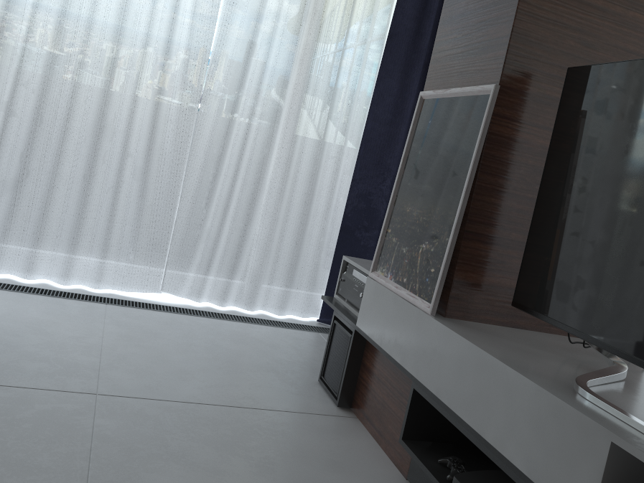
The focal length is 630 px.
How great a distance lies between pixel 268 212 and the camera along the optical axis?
135 inches

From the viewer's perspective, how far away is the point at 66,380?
6.92ft

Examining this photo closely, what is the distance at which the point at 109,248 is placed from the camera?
126 inches

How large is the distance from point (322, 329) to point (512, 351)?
1896mm

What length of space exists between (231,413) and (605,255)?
1277mm

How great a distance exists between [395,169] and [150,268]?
4.70 ft

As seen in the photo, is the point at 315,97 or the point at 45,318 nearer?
the point at 45,318

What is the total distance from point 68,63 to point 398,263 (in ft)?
6.39

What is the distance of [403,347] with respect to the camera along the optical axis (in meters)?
1.99

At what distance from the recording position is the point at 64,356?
231cm

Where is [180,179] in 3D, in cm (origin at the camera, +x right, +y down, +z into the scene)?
(-73, -32, 325)

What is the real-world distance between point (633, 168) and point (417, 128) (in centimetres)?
89

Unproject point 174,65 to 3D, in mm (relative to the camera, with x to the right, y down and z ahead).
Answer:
(-750, -890, 3162)

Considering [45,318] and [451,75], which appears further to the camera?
[45,318]

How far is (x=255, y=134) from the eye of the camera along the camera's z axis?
132 inches

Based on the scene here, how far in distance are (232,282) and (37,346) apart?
1.21 meters

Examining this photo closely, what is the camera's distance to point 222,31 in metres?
3.17

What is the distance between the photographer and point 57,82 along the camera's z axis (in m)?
3.00

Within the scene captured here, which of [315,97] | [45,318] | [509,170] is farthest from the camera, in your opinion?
[315,97]

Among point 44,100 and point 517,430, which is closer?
point 517,430

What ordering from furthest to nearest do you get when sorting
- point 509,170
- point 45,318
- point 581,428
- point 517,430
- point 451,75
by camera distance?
1. point 45,318
2. point 451,75
3. point 509,170
4. point 517,430
5. point 581,428

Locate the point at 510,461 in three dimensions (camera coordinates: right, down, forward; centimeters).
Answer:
(42, 48, 144)

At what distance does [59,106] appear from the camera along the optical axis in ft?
9.97
